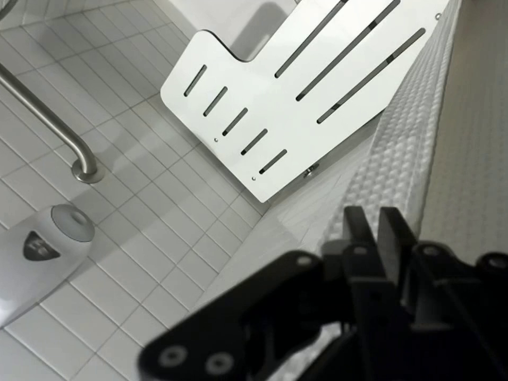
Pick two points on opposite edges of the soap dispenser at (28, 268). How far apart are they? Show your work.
Actual span ≈ 15.4 cm
Opposite edges: (3, 232), (47, 295)
Span in pixels = sqrt((47 - 3)^2 + (295 - 232)^2) = 77 px
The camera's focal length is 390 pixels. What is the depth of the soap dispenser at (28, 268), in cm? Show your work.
Distance = focal length * actual span / span in pixels = 390 * 15.4 / 77 = 78.0 cm
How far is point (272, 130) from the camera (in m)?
1.228
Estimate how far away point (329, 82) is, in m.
1.071
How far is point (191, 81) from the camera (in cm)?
124.3
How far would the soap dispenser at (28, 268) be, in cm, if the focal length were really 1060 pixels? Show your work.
Distance = focal length * actual span / span in pixels = 1060 * 15.4 / 77 = 212.0 cm
